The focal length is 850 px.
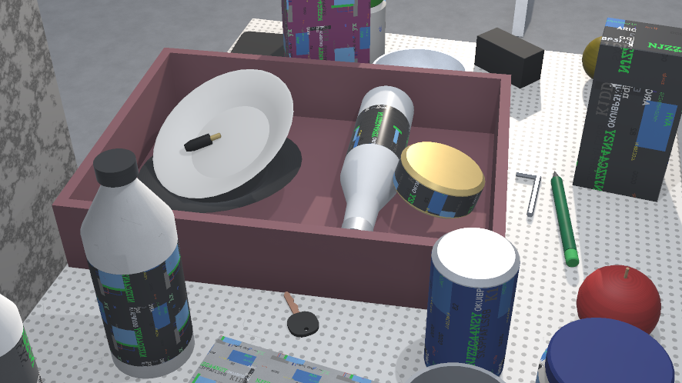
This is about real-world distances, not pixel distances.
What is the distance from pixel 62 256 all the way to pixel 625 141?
102.5 cm

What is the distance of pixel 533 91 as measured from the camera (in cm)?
105.7

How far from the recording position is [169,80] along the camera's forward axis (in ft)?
3.264

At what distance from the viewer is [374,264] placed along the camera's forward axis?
0.738 m

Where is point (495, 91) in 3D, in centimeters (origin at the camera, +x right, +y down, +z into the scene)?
(17.1, -11.1, 94.3)

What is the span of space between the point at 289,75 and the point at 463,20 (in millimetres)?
2018

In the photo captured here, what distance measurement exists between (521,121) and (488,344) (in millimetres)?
413

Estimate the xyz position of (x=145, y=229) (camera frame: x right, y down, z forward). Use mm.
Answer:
(-143, 28, 622)

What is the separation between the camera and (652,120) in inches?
32.60

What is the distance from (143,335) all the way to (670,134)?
0.529m

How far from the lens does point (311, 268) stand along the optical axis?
75.4cm

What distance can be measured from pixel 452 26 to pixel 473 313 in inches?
91.68

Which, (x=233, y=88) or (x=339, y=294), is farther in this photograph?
(x=233, y=88)

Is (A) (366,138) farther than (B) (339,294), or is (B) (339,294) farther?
(A) (366,138)

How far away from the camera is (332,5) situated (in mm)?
949

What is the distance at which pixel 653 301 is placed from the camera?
0.693m

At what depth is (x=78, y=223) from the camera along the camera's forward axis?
0.771m

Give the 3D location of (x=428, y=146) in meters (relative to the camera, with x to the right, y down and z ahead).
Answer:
(0.086, -0.044, 0.837)

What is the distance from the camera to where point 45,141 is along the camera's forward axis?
4.574ft

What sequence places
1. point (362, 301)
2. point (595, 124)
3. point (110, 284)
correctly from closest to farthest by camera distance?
point (110, 284) → point (362, 301) → point (595, 124)

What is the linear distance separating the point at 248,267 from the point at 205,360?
10.6 centimetres

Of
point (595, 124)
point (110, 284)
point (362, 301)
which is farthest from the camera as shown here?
point (595, 124)
